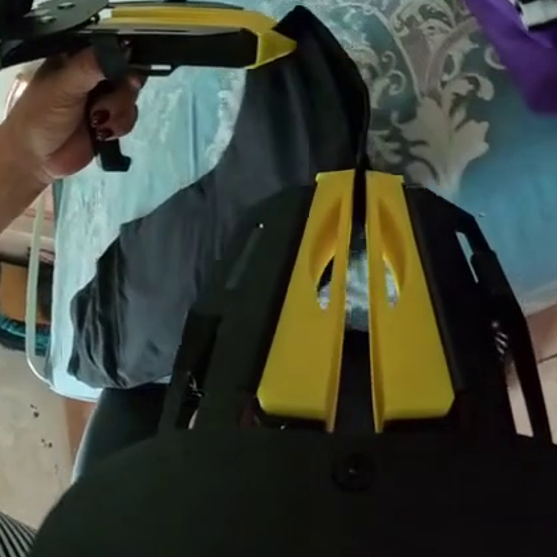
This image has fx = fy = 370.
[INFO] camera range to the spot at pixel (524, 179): 21.3 centimetres
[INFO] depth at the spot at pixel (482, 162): 23.5 centimetres
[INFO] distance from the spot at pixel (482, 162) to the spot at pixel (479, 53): 9.8 centimetres
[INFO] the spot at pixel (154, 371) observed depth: 64.1 centimetres
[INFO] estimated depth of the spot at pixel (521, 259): 23.0 centimetres
